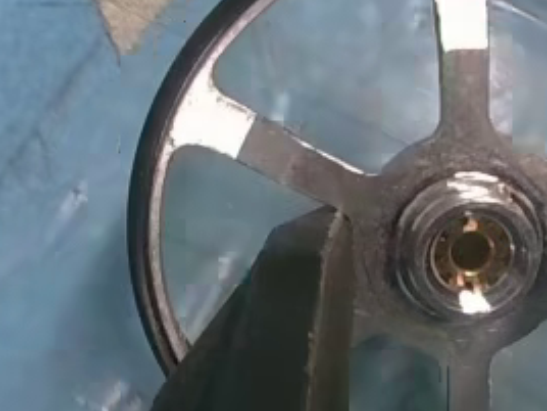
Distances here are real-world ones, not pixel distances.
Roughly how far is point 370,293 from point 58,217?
6.5cm

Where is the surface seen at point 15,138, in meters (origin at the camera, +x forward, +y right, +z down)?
(0.143, -0.043, -0.012)

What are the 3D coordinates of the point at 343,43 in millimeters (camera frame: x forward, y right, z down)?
(157, 14, -32)

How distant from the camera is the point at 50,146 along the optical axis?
0.143m

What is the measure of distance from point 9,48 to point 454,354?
0.097 metres

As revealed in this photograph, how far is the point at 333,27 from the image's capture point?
0.517ft

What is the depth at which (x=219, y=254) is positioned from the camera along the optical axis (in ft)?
0.456

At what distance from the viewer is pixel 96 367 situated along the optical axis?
13.1cm

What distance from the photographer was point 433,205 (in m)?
0.092

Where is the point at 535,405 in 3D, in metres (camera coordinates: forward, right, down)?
(0.130, 0.044, 0.034)

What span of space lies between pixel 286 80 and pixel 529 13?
0.056 m

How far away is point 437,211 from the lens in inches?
3.63

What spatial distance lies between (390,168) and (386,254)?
1.0cm

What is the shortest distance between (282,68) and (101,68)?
3.3cm

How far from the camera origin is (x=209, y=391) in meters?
0.068

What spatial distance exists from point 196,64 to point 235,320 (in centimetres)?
3.4

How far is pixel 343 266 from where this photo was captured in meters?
0.086

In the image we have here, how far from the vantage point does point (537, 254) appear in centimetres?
9.2
